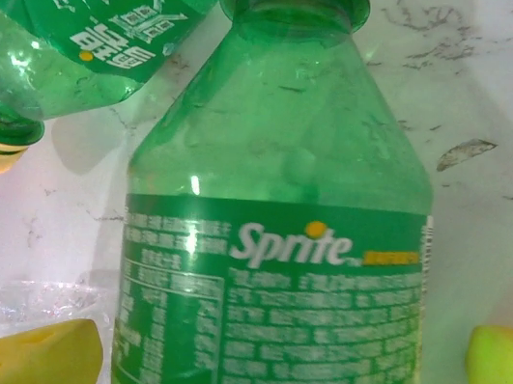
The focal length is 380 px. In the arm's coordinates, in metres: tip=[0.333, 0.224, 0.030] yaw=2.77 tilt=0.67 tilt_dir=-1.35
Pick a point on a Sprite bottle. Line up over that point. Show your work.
Sprite bottle: pixel (279, 250)
Going straight down, the gripper lands at: (285, 341)
Gap right in the image ≈ 0.015 m
Gap up in the image ≈ 0.024 m
Image right, in the arm's axes = (cos(yaw), sin(yaw)) = (cos(2.77), sin(2.77)) = (-0.932, 0.363)
Image up, in the arm's axes = (-sin(yaw), cos(yaw)) = (-0.363, -0.932)
Move = gap right · image right + gap up · image up = 0.015 · (-0.932, 0.363) + 0.024 · (-0.363, -0.932) = (-0.023, -0.017) m
Target = tip + move = (0.333, 0.224) + (-0.023, -0.017) = (0.310, 0.207) m
Distance to move = √((-0.023)² + (-0.017)²) = 0.029 m
Lined up before the move (within 0.02 m)? 0.029 ≥ 0.02, so no
